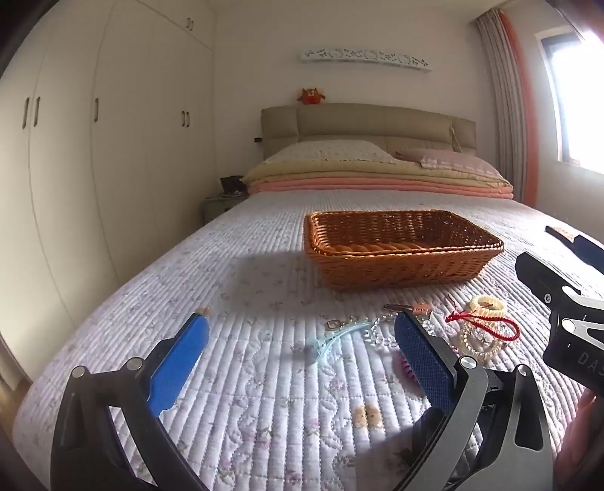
### is pixel 264,101 closer than 3 meters to the camera
True or false?
true

### Find the distance between pixel 314,415 and the camera. Use meters. No need to be exact. Digits only.
0.13

### Which has more distance from the camera: pixel 416,213 or pixel 167,171?
pixel 167,171

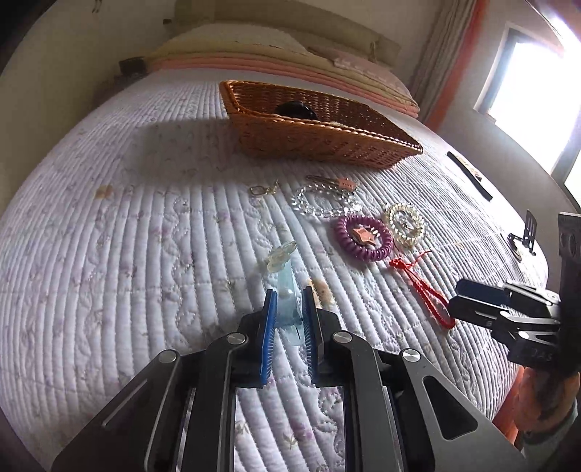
### is pixel 240,258 closer than 0.26 meters to the camera
True or false?
true

### Find the distance between pixel 291,175 and the camera. Use meters. No need to be exact. Digits only.
0.24

### Which has more distance from the camera: pixel 395,301 or pixel 174,331?
pixel 395,301

